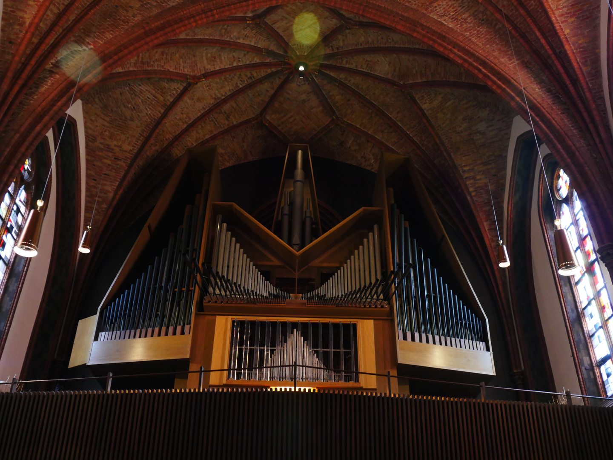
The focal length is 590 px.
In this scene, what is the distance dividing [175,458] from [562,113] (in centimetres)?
863

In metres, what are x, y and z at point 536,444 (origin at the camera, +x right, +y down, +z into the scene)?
(3.24, 3.02, 8.40)

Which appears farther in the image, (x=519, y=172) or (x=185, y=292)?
(x=519, y=172)

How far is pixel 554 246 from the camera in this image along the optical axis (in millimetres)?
13188

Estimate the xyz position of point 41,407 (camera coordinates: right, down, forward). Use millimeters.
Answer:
(-3811, 2556, 8555)

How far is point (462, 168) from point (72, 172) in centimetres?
939

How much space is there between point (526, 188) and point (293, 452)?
895 cm

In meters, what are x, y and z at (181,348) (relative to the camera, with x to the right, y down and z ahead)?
(-2.11, 2.01, 10.09)

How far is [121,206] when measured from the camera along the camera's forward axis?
14.8 metres

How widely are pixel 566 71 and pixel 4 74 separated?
31.8 feet

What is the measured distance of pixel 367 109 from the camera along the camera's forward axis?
51.9 feet

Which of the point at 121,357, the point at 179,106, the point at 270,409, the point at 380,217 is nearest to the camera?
the point at 270,409

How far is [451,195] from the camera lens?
15.1 metres

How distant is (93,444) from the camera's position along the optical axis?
8219 millimetres

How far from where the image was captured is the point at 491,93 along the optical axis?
13352 millimetres

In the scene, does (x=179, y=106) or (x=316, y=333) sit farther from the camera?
(x=179, y=106)

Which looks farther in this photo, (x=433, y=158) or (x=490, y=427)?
(x=433, y=158)

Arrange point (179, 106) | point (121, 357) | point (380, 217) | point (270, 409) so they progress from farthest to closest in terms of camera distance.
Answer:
point (179, 106) > point (380, 217) > point (121, 357) > point (270, 409)

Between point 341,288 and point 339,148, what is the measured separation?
6.64 metres

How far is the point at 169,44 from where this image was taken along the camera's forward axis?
42.5 feet

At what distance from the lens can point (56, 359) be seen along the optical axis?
1307 centimetres

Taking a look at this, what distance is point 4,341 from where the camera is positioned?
469 inches

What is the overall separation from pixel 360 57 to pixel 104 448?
34.8ft
